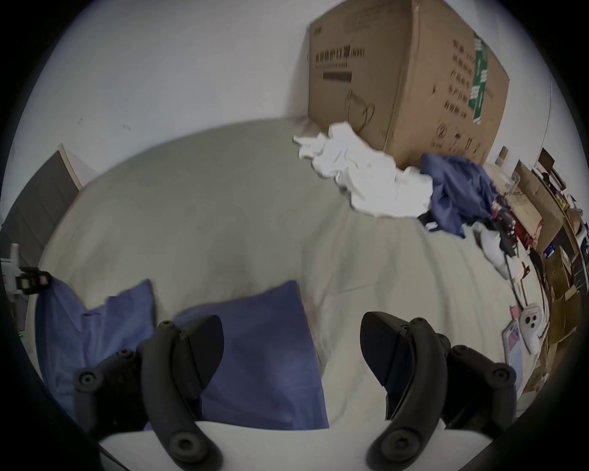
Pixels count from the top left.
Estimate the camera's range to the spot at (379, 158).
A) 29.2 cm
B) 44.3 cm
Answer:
A
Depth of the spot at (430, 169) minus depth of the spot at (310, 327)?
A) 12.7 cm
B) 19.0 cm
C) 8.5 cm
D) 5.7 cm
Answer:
C
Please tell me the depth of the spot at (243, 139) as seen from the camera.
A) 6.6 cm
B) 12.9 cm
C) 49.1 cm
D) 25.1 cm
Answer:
C
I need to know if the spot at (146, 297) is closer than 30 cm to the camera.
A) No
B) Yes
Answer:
B
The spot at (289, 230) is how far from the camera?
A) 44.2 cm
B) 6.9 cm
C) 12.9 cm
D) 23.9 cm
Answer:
D
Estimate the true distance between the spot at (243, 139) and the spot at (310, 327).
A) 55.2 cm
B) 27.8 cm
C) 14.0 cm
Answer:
A
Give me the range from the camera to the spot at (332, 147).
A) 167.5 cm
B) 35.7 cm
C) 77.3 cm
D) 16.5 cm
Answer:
B
